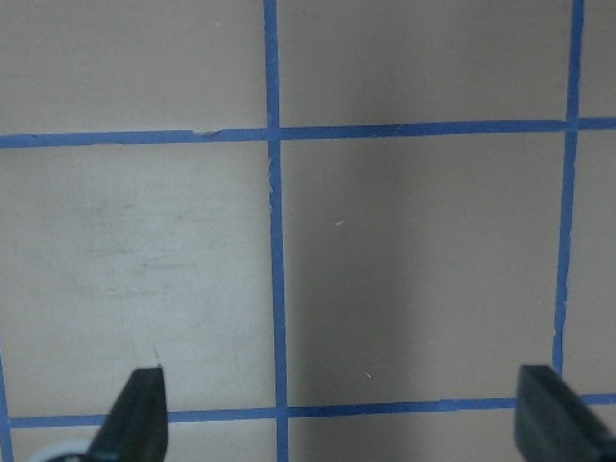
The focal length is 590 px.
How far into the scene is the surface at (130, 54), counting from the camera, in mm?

451 millimeters

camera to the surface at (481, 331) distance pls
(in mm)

503 millimeters

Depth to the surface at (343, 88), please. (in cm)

46.3 centimeters

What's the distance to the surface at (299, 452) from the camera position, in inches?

20.3 inches

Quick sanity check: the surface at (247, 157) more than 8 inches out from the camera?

yes

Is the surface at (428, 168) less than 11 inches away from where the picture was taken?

no

